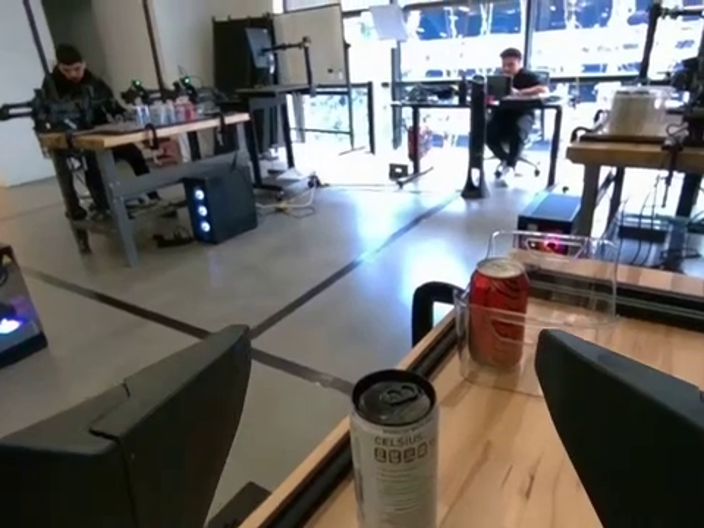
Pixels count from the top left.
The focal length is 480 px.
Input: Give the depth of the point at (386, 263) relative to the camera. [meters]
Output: roughly 2.96 meters
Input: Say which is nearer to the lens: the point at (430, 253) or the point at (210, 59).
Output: the point at (430, 253)
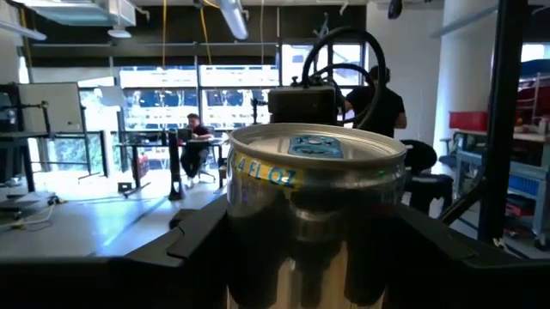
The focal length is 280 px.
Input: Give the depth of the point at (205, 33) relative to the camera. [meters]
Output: roughly 4.40 meters
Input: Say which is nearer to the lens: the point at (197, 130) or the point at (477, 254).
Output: the point at (477, 254)
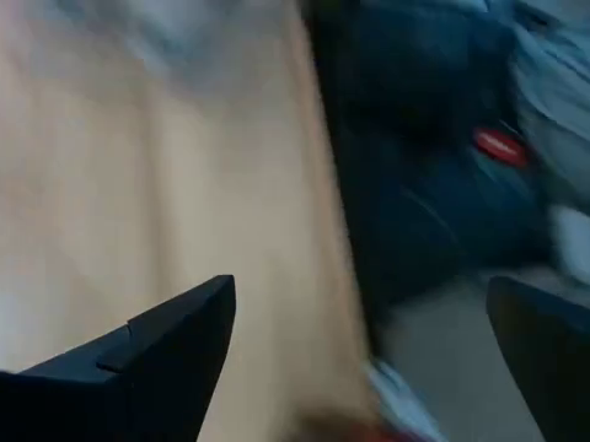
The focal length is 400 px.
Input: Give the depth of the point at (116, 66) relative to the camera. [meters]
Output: roughly 0.27 meters
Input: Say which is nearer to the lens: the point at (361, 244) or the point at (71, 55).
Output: the point at (71, 55)
